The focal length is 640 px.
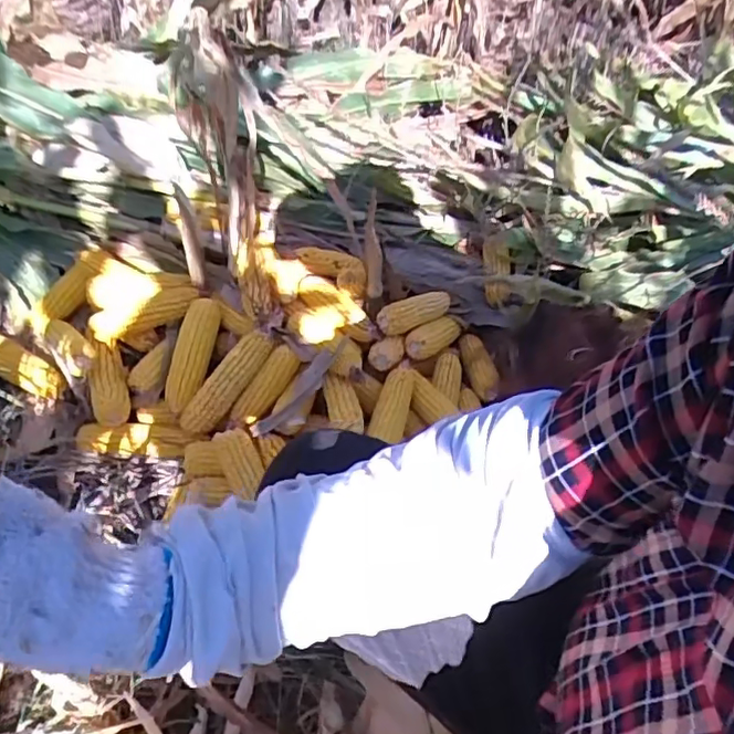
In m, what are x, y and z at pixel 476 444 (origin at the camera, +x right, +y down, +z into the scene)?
(0.065, 0.046, 0.373)

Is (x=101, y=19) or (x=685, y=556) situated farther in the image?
(x=101, y=19)

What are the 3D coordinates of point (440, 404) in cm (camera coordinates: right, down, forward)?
(11.6, 5.9, 100.1)

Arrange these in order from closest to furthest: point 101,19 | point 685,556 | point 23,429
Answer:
1. point 685,556
2. point 23,429
3. point 101,19

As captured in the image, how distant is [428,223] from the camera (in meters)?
1.331

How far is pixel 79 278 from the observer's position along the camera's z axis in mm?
1083

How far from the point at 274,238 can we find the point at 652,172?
74.2 cm

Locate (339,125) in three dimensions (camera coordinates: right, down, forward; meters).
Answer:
(-0.054, -0.491, 1.346)

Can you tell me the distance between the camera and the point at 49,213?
119.2cm

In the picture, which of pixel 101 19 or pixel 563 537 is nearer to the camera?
pixel 563 537

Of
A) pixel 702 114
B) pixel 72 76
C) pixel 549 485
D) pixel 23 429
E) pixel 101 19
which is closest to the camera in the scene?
pixel 549 485

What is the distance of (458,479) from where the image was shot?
36.8 centimetres

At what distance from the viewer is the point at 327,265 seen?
1.191m

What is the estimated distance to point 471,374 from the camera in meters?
1.084

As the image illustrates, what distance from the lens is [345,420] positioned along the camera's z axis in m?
0.911

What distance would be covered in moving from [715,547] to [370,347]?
0.789m

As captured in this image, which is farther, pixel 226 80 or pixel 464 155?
pixel 464 155

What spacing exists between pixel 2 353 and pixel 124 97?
50.4 cm

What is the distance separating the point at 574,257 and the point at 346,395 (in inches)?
22.90

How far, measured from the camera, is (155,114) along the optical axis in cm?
123.8

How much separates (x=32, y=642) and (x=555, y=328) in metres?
0.921

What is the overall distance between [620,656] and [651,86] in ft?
4.793

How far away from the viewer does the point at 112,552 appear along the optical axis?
0.999 feet
